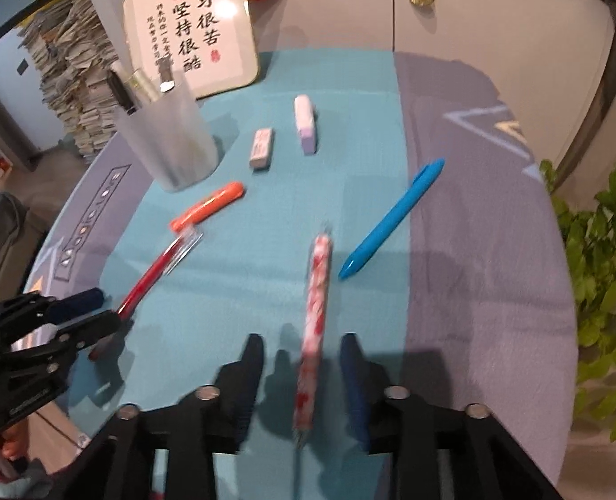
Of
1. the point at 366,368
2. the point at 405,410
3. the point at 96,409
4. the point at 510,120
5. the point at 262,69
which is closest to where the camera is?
the point at 405,410

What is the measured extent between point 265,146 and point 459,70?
35.0 cm

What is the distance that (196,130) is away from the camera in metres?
0.20

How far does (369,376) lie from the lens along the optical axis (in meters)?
0.09

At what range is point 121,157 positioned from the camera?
294mm

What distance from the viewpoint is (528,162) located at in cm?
20.7

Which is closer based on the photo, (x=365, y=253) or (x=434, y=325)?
(x=434, y=325)

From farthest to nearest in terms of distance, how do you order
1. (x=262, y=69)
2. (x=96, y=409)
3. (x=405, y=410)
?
(x=262, y=69) > (x=96, y=409) > (x=405, y=410)

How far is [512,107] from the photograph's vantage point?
0.47 meters

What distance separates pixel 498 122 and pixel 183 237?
0.35m

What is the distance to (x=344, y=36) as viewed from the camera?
48.9 cm

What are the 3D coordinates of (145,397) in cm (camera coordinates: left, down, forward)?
(11.1, 9.8, 14.2)

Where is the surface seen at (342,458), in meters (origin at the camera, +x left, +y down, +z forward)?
(-0.019, 0.113, 0.117)

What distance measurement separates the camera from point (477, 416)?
0.199 ft

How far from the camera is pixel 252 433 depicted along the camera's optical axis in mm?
129

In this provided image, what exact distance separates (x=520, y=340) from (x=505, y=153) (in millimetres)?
190

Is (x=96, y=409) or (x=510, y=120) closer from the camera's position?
(x=96, y=409)

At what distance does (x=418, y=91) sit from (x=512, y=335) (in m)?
0.29

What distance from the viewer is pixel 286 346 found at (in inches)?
6.06

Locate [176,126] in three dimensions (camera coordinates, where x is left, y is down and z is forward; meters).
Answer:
(0.103, -0.100, 0.184)

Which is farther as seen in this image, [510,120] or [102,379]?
[510,120]

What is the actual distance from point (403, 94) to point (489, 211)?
0.18 meters

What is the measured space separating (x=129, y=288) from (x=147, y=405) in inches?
3.75
